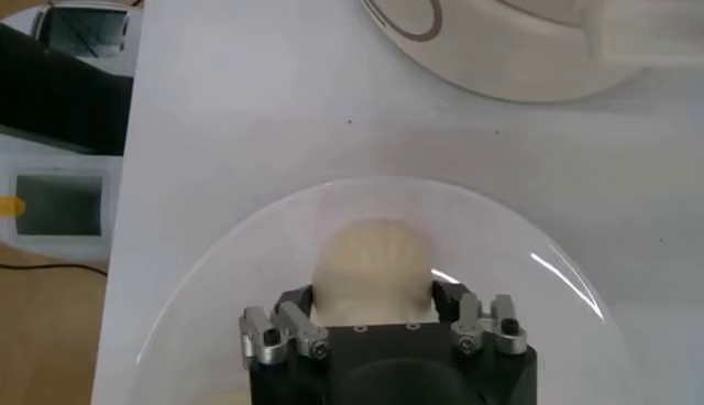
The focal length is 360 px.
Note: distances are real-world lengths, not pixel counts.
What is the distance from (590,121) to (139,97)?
340mm

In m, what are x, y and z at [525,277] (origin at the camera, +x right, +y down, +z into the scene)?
(0.115, 0.046, 0.243)

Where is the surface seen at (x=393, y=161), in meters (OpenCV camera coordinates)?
(0.028, -0.035, 0.265)

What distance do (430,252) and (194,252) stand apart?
0.524 ft

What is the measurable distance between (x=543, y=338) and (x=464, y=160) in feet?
0.441

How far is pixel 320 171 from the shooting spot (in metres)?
0.260

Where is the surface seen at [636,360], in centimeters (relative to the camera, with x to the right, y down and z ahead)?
(20.3, 10.9, 25.8)

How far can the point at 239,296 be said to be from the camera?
22.7cm

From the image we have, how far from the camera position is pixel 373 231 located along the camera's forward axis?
0.789 feet

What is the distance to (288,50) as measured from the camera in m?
0.272

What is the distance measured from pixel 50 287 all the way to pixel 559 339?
1.123 m

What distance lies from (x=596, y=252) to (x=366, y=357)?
21.6 centimetres

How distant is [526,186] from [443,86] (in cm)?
9.8

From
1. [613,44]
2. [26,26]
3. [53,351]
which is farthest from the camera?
[53,351]

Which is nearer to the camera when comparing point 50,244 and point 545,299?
point 545,299

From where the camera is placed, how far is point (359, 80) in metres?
0.272

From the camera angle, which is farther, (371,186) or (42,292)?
(42,292)

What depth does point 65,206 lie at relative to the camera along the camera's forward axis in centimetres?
70.7

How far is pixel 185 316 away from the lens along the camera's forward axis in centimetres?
21.7

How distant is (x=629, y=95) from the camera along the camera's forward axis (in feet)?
0.948

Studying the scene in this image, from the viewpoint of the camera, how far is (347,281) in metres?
0.229

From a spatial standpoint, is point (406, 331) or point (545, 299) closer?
point (406, 331)

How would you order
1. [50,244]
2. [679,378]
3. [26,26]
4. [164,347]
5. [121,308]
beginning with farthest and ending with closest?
[26,26]
[50,244]
[679,378]
[121,308]
[164,347]
